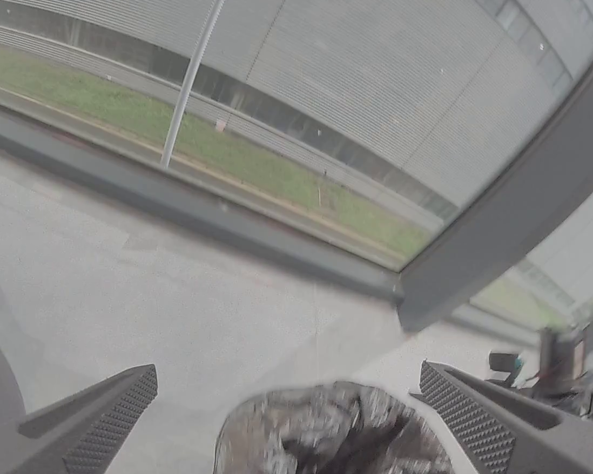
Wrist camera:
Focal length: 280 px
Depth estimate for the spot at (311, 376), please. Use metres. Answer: About 0.490 m.
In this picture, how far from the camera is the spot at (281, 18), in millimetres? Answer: Looks like 377 mm.
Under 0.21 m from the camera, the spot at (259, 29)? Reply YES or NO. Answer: NO
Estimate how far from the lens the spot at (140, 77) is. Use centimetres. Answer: Somewhere near 42.7 cm.
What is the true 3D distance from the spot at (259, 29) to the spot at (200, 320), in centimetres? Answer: I get 50.0 cm.
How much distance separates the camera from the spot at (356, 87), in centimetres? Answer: About 45.7 cm from the camera.
